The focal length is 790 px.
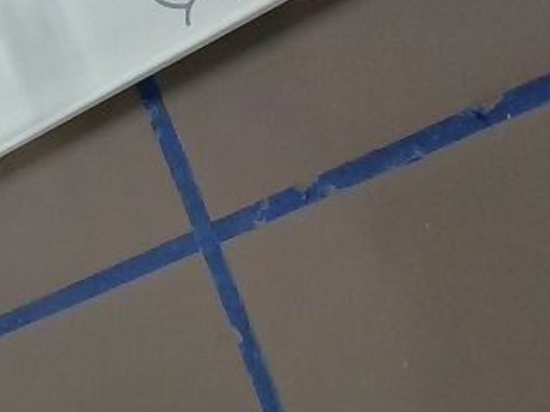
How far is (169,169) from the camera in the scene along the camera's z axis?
1.163 ft

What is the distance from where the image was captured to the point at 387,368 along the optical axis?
32.3 centimetres

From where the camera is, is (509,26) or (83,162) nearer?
(509,26)

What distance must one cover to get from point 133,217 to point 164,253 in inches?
0.89

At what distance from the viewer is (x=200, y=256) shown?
352mm

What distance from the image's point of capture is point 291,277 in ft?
1.102

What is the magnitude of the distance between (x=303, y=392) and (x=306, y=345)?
0.065 ft

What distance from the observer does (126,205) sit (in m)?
0.365

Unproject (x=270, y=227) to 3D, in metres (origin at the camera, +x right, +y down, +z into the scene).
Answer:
(-0.002, 0.009, 0.338)

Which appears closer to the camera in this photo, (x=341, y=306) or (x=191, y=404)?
(x=341, y=306)

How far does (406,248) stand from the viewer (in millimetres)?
315

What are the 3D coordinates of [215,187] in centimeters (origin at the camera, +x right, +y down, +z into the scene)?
(-2.6, -0.8, 34.6)

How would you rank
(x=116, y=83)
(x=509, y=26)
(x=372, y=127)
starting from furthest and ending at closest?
(x=116, y=83), (x=372, y=127), (x=509, y=26)

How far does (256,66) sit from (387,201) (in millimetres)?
80

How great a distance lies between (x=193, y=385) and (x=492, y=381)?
0.428 feet

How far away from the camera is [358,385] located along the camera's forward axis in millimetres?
329

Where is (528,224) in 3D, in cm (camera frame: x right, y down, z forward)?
(9.4, 0.7, 29.6)

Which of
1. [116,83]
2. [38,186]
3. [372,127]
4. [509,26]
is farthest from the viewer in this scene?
[38,186]

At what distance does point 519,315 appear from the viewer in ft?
0.987

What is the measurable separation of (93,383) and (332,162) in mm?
160

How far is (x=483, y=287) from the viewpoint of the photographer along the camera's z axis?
1.001ft

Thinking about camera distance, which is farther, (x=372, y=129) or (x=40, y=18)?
(x=40, y=18)

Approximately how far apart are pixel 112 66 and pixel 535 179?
0.190 m
